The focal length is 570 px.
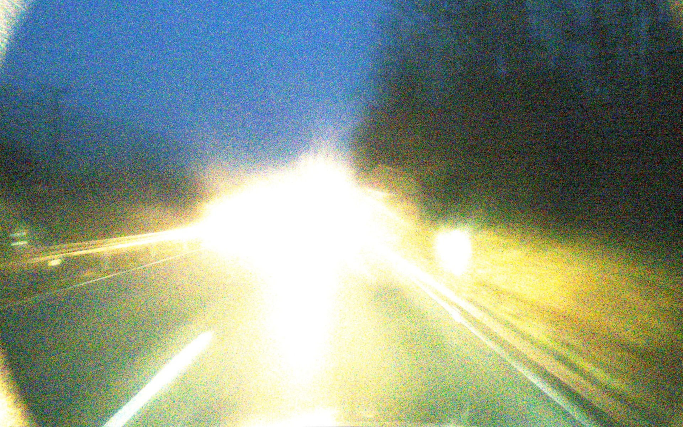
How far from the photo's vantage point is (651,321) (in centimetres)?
628

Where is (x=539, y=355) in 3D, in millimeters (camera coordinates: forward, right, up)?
(6204, 2077, -1500)

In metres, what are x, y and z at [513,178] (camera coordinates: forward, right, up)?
(18.48, 5.36, 0.97)

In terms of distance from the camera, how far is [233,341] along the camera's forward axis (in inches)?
266

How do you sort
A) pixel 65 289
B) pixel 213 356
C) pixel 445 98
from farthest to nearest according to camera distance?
1. pixel 445 98
2. pixel 65 289
3. pixel 213 356

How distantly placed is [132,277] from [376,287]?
218 inches

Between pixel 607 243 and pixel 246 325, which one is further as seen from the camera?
pixel 607 243

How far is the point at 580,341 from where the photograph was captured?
6.31 m

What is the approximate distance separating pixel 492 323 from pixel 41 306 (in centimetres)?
698

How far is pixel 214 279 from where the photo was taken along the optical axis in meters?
12.9

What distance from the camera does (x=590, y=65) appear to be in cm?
1647

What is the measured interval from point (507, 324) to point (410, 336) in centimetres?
140

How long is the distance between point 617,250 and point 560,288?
48.4 inches

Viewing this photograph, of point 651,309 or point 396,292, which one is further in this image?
point 396,292

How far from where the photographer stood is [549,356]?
6.14 m

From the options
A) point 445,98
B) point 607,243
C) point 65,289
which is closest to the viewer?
point 607,243

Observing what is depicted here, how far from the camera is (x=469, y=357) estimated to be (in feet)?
20.3

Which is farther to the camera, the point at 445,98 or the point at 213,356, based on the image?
the point at 445,98

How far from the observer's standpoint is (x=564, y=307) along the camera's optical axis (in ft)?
26.2

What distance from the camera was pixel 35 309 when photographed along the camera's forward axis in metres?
9.02

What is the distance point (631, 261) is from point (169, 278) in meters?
9.01

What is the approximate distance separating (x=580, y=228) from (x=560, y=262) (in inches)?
79.6

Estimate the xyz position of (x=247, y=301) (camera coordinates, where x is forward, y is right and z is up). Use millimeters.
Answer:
(9548, -1650, -1449)
